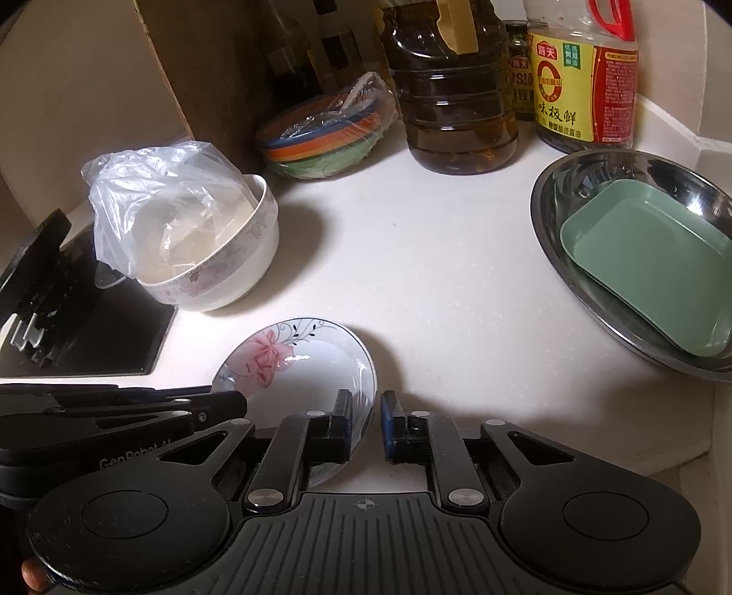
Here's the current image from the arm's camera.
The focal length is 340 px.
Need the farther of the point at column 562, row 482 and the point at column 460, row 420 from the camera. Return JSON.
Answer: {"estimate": "point at column 460, row 420"}
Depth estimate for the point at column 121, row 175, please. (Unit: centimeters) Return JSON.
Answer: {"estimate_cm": 19.8}
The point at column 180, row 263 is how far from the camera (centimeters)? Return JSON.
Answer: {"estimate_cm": 20.9}
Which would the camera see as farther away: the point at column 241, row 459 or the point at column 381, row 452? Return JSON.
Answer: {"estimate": "point at column 381, row 452"}
